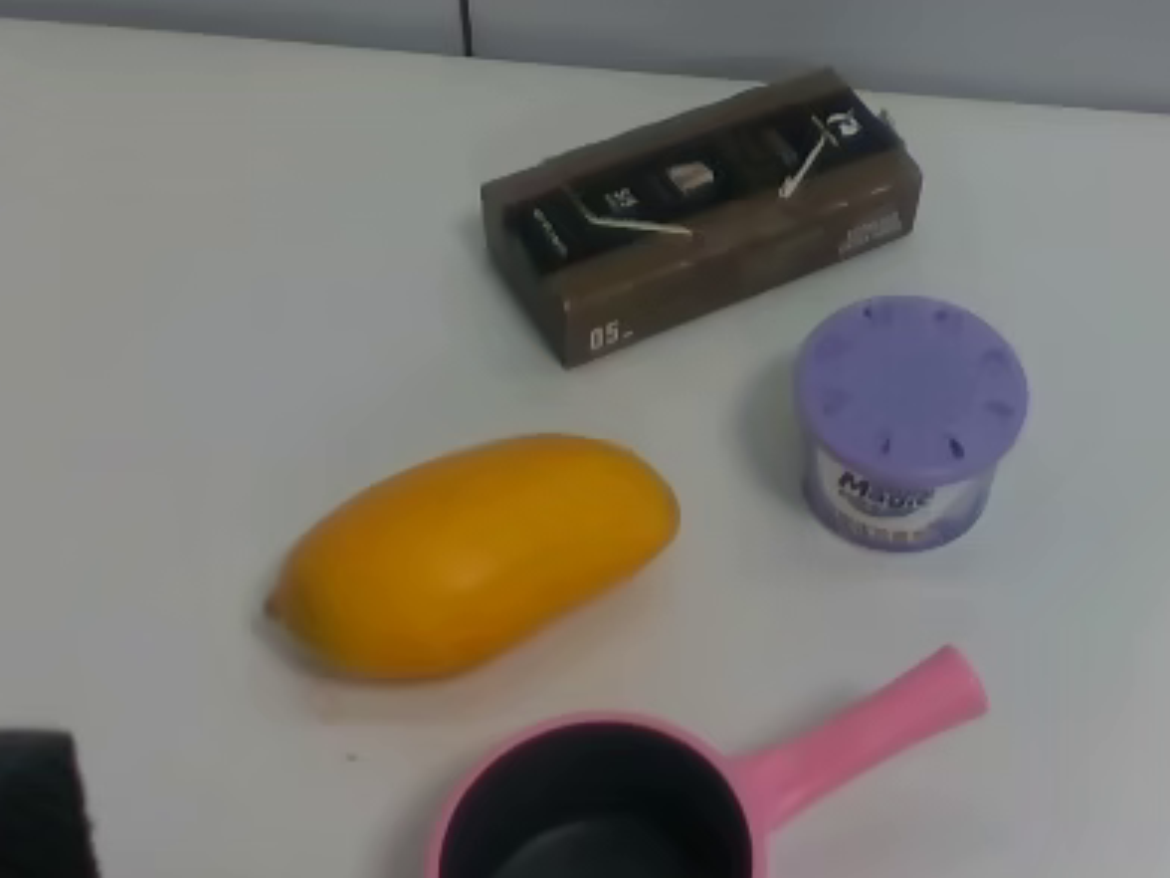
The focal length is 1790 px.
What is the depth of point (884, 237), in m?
0.678
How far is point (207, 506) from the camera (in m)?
0.586
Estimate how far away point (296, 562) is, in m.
0.527
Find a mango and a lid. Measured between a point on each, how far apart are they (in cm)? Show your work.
Mango: pixel (482, 542), depth ≈ 52.5 cm
Lid: pixel (914, 392), depth ≈ 57.5 cm
Offset across the image ≈ 13.6 cm
Depth offset = 57.5 − 52.5 = 5.0 cm
Straight-line distance = √(offset across the image² + depth offset²) = √(13.6² + 5.0²) = 14.5 cm
